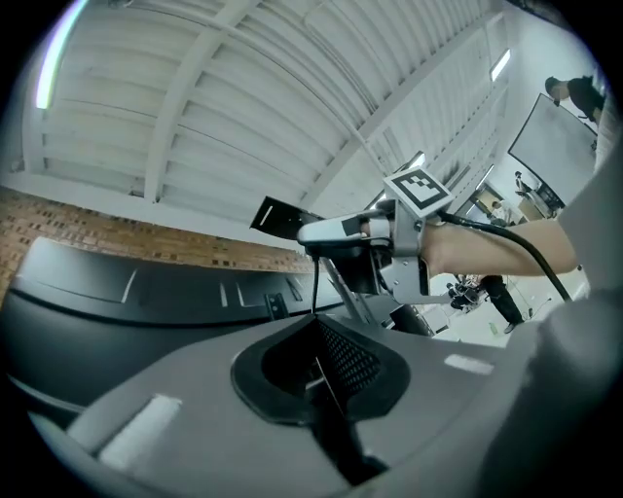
Q1. Okay, the spot at (220, 206) versus the spot at (237, 284): which one's closer to the camera?
Options: the spot at (237, 284) | the spot at (220, 206)
A1. the spot at (237, 284)

Q2. Please give distance of the spot at (377, 220) from the spot at (437, 170).
Options: 130.0 in | 234.2 in
A2. 130.0 in

Q3. How far away does the spot at (367, 227) sit from the point where this was shot?
Options: 27.8 in | 60.3 in | 12.8 in | 5.9 in
A3. 5.9 in

Q4. Depth difference? the spot at (437, 170) vs. the spot at (329, 186).
Options: 7.1 in | 13.3 in | 3.8 in | 25.0 in
A4. 25.0 in

